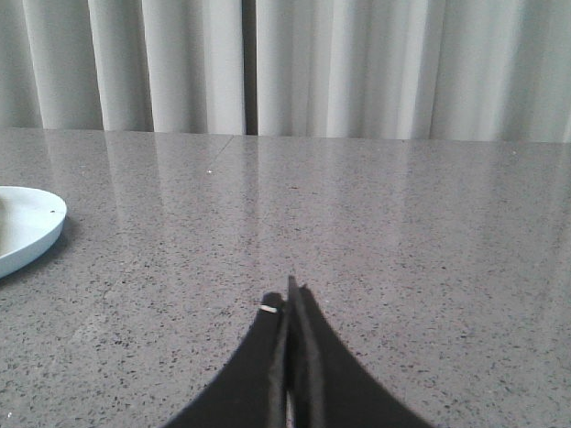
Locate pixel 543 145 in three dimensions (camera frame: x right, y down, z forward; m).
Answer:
(0.390, -0.104, 0.690)

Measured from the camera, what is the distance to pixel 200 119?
2.527ft

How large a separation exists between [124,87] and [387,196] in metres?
0.49

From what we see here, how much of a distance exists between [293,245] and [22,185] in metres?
0.33

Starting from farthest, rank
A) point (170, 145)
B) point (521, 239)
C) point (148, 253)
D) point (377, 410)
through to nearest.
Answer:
point (170, 145)
point (521, 239)
point (148, 253)
point (377, 410)

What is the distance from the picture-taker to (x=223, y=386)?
7.4 centimetres

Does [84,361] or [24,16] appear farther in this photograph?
[24,16]

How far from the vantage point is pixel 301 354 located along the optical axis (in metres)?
0.09

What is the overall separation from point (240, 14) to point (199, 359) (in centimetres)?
57.4

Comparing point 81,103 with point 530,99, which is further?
point 81,103

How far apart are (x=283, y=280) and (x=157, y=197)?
21.0 centimetres

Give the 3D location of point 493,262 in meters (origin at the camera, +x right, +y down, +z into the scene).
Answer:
(0.159, 0.037, 0.350)

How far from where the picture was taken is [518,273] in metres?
0.34

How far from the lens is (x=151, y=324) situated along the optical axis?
0.28 metres

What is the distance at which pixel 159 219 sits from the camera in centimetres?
41.9

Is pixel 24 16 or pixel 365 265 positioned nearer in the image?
pixel 365 265

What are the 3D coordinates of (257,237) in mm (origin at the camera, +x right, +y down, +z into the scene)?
(-24, 20, 384)

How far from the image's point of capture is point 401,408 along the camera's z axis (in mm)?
67

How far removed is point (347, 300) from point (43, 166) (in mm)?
449

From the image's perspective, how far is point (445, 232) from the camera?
0.40 meters

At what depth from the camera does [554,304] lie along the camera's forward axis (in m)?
0.30

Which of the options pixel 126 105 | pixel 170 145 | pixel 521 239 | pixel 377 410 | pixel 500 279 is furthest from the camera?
pixel 126 105

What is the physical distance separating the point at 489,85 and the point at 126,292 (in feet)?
1.99
